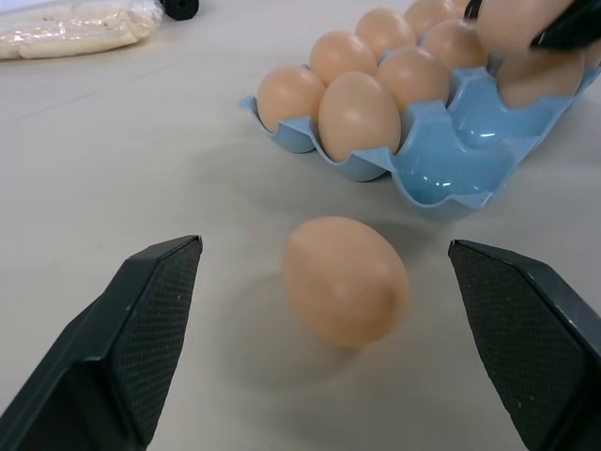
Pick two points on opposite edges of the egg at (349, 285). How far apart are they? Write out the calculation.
Physical size ~ 4.5 cm
Endpoints: (294, 231), (393, 329)
Size in pixels = sqrt((393 - 294)**2 + (329 - 231)**2) = 139 px
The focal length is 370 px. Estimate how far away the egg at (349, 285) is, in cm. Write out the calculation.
Depth = focal length * physical size / size in pixels = 370 * 4.5 / 139 = 12.0 cm
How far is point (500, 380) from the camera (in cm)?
7.7
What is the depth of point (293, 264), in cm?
12.2
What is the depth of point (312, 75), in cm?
19.5
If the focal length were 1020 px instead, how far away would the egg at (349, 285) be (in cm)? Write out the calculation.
Depth = focal length * physical size / size in pixels = 1020 * 4.5 / 139 = 33.0 cm
